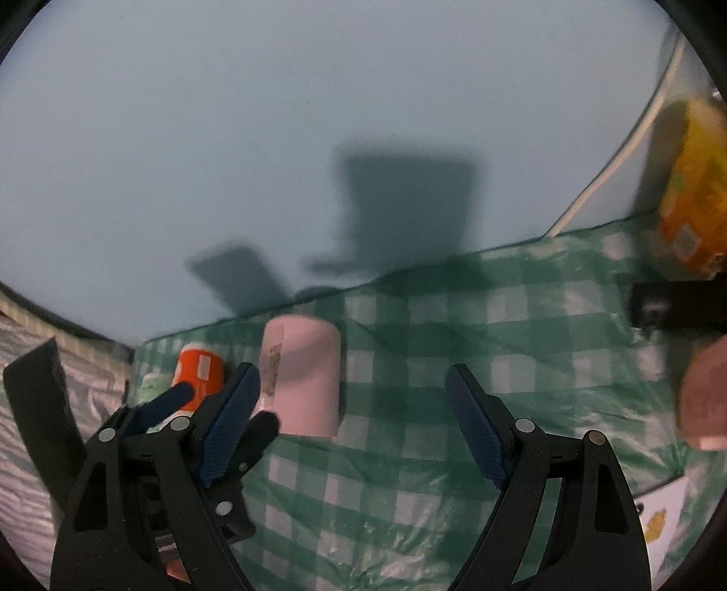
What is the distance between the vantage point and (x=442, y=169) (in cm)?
17.1

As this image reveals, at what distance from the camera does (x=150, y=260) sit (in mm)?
266

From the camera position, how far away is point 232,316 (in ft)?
1.262

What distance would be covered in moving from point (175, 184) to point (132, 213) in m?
0.072

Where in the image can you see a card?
(664,523)

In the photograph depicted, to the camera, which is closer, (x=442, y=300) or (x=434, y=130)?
(x=434, y=130)

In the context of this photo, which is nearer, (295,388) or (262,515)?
(295,388)

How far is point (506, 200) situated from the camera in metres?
0.189

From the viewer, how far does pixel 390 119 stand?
0.140 m

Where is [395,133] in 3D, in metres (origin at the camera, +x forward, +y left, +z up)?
(0.149, -0.026, 0.098)

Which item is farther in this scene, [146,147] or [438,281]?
[438,281]

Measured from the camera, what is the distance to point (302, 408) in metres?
0.187

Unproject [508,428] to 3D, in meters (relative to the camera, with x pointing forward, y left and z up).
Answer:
(0.069, -0.048, -0.041)

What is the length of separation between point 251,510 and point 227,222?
29.8 cm

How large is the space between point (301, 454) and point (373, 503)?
84 mm

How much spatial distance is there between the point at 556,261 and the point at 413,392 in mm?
166

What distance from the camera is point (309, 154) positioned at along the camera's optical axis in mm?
164

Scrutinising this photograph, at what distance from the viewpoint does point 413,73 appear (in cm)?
11.2
